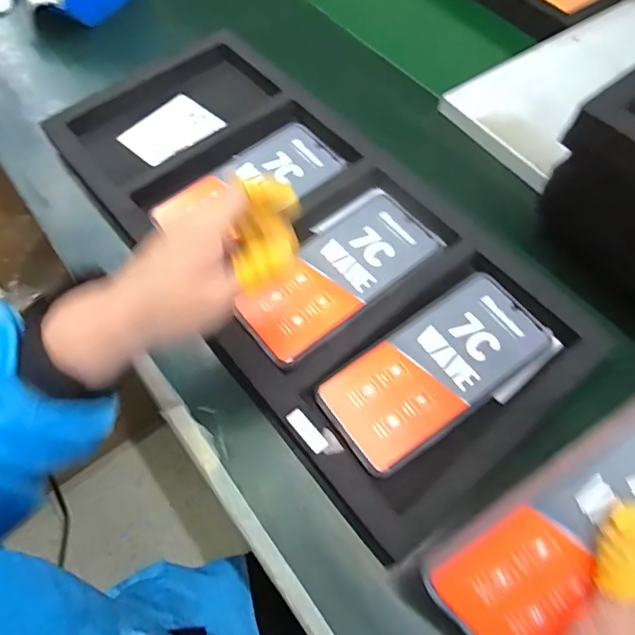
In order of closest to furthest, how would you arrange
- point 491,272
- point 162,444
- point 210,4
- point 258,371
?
point 258,371 → point 491,272 → point 210,4 → point 162,444

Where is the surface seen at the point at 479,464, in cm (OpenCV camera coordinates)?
(10.3, 9.4, 32.5)

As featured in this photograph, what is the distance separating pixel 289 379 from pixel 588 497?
0.19 metres

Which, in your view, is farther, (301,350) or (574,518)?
(301,350)

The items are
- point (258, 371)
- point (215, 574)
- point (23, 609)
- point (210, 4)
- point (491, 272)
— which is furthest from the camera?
point (210, 4)

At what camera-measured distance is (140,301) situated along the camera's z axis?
27.9 centimetres

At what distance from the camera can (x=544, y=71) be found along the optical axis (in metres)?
0.53

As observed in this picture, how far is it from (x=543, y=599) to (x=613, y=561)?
0.04 meters

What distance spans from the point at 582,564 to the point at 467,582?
0.06 meters

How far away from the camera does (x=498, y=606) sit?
0.26m

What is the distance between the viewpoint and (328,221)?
1.410 feet

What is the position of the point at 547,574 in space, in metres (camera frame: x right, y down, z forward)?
(0.114, 0.127, 0.251)

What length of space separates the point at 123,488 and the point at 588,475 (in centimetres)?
99.6

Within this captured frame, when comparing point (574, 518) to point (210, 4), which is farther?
point (210, 4)

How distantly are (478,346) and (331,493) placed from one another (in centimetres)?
14.8

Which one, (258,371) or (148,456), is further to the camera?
(148,456)

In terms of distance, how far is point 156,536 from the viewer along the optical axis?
0.98m

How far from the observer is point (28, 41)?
598 mm

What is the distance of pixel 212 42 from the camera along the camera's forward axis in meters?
0.53

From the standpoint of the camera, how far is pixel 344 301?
39.2 centimetres

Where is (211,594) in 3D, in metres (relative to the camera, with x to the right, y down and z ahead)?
(-0.104, 0.272, 0.498)

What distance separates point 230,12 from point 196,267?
0.49m

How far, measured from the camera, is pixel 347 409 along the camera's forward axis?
0.35 metres
